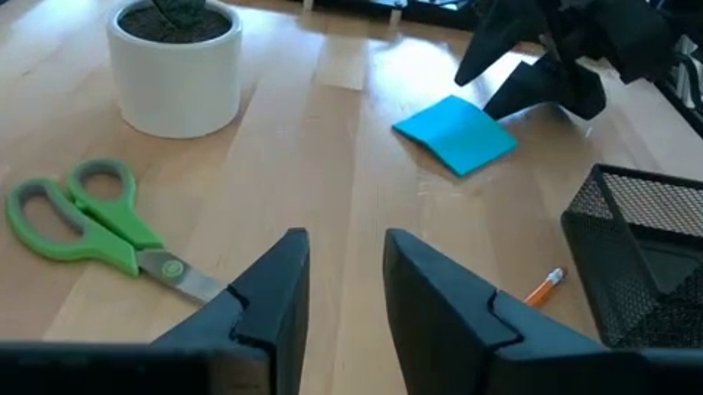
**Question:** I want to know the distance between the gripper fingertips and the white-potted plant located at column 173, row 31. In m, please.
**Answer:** 0.272 metres

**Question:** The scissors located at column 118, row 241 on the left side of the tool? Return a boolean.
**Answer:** true

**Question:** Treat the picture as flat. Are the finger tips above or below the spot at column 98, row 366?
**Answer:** above

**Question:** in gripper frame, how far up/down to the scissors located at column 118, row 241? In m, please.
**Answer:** down: 0.073 metres

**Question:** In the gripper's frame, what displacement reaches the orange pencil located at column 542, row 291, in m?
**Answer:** right: 0.130 metres / down: 0.107 metres / forward: 0.142 metres

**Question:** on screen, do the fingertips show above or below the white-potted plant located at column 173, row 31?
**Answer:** below

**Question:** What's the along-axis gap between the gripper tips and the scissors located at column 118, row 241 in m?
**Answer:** 0.139 metres

